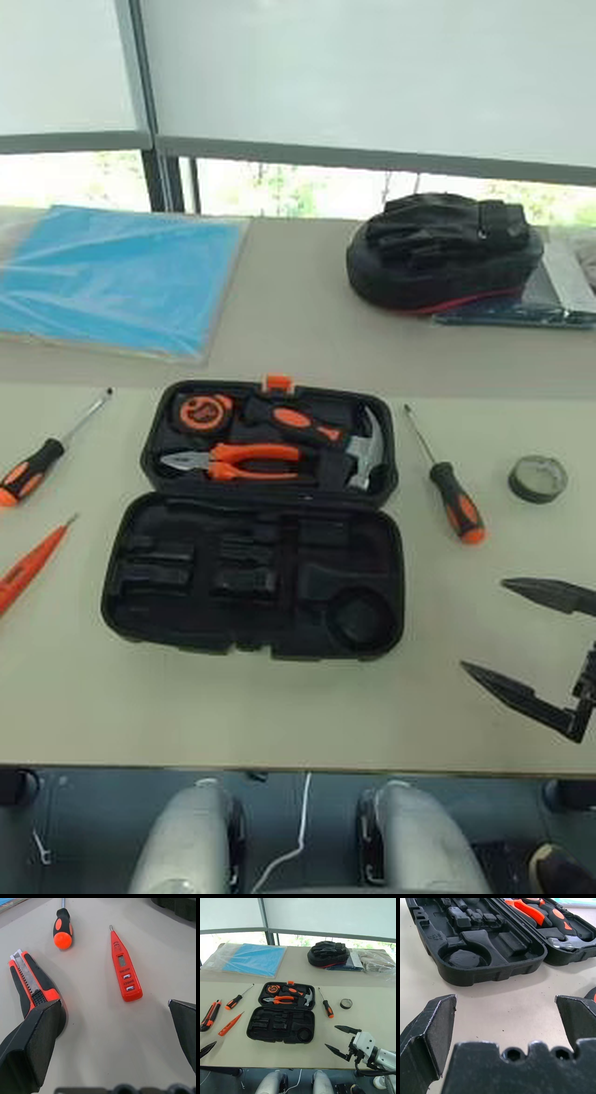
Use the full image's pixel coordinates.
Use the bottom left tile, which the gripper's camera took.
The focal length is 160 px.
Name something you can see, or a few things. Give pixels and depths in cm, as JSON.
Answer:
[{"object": "knife", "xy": [34, 986], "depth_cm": 16.1}]

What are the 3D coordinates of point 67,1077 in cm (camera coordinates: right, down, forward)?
(-2.2, 5.8, 11.3)

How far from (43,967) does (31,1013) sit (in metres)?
0.118

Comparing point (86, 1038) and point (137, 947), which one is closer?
point (86, 1038)

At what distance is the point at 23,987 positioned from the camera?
0.163 metres

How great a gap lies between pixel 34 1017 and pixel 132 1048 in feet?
0.233

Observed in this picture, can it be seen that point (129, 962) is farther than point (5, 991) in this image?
No

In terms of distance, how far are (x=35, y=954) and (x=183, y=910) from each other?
17.3 cm

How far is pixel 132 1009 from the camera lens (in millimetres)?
127

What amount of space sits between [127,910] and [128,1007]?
0.441ft

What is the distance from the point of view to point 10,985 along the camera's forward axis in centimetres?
18.0

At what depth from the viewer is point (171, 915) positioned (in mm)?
171

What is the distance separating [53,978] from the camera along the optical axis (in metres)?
0.169

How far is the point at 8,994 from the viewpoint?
17.3cm

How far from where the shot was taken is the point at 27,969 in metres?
0.180

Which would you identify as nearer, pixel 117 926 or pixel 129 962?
pixel 129 962

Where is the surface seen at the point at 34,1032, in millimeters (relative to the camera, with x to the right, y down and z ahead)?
(-26, 15, 65)

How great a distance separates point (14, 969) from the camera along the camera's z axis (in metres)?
0.186
